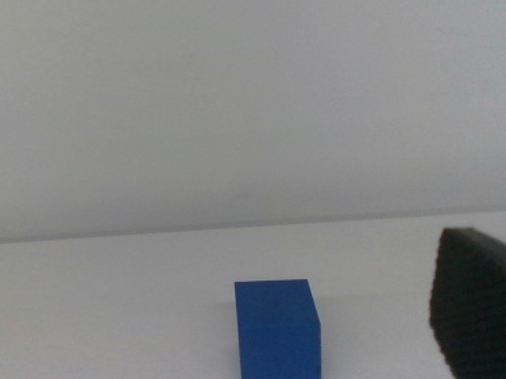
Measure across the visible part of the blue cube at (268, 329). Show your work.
Real size ≈ 4.8 cm
Opposite edges: (238, 331), (320, 328)
Size in pixels = √((320 - 238)² + (331 - 328)²) = 82 px
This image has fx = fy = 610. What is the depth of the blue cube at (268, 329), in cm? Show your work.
Depth = focal length · real size / size in pixels = 610 · 4.8 / 82 = 35.7 cm
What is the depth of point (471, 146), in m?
0.606
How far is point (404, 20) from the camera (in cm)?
56.5
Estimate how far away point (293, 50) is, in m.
0.575
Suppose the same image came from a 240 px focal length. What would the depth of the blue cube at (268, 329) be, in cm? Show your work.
Depth = focal length · real size / size in pixels = 240 · 4.8 / 82 = 14.0 cm
